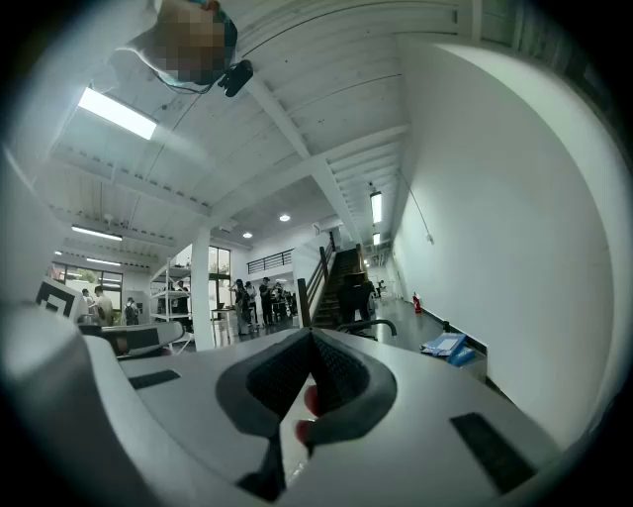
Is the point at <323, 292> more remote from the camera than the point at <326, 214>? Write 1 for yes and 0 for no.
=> 0
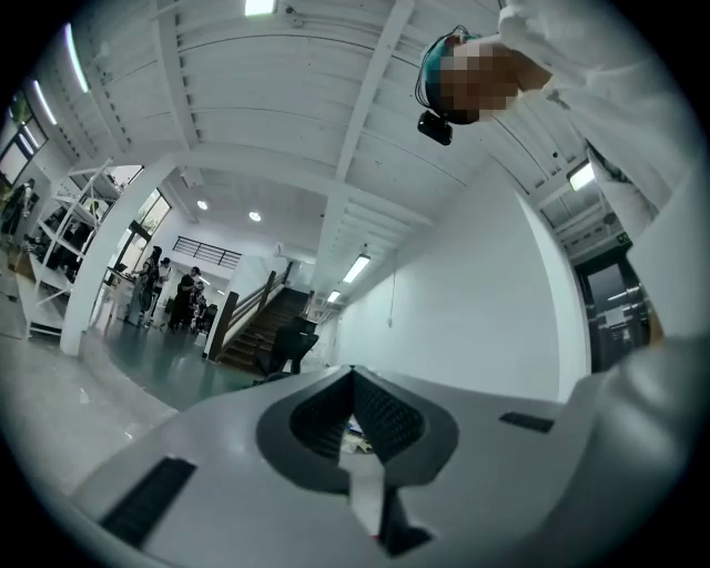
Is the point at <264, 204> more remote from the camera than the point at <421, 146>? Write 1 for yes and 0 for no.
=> 1
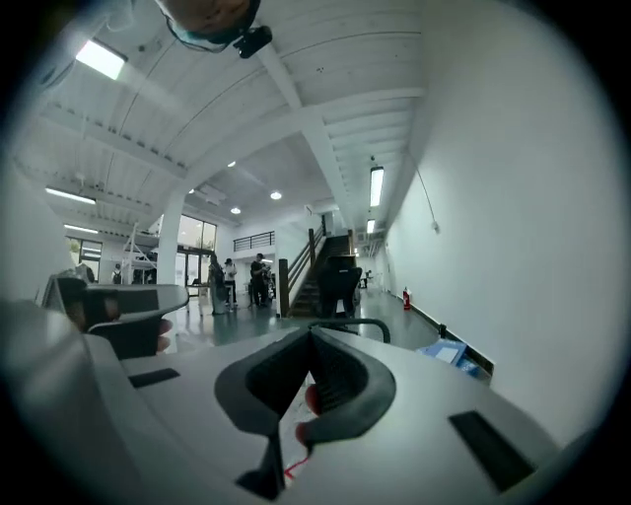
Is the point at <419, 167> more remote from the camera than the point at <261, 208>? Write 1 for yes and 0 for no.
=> 0
